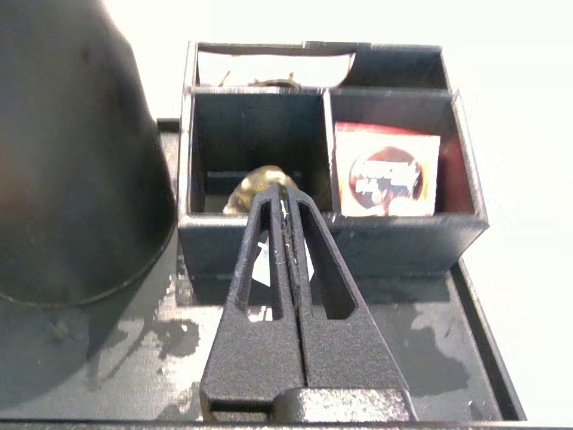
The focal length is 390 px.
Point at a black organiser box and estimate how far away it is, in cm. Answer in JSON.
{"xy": [252, 126], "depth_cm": 23.9}
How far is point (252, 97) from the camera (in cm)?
22.3
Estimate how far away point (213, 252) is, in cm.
21.5
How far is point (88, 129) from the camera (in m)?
0.156
